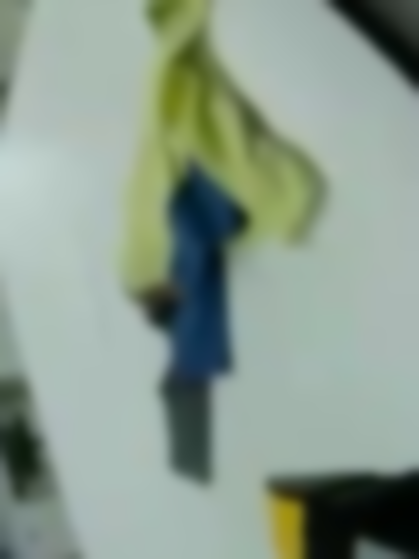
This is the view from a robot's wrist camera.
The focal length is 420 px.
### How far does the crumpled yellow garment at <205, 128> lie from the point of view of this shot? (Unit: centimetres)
38.6 centimetres

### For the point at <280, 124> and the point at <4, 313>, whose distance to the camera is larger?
the point at <4, 313>

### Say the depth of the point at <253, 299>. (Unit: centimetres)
41.0 centimetres

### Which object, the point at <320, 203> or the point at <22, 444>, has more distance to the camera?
the point at <22, 444>

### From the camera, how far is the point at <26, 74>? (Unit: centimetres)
83.7 centimetres

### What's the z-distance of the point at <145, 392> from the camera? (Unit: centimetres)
59.9 centimetres

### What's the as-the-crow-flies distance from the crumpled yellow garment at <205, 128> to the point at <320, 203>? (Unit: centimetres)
13.6 centimetres

